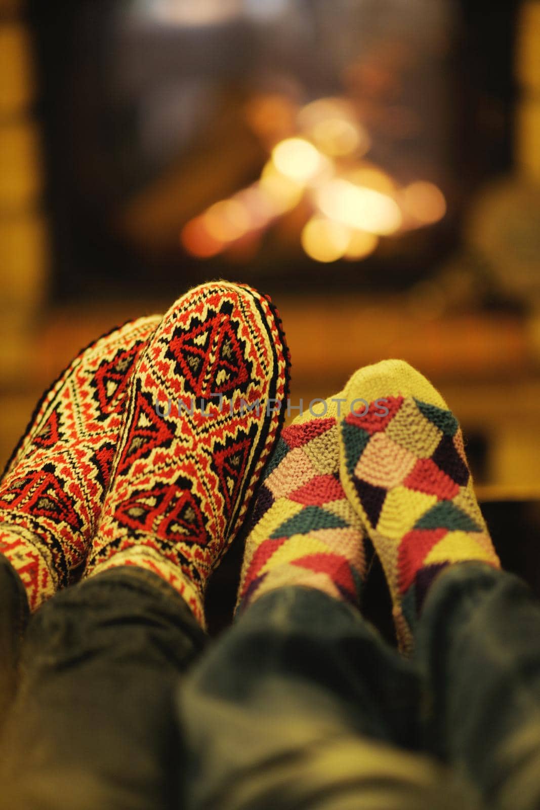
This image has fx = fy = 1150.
the geometric patterned sock at 194,437 z-depth (centimetres) = 83.0
distance camera to the yellow knitted sock at 410,484 (centimetres) = 77.1
the yellow knitted sock at 410,484 width across (centimetres) = 8.2
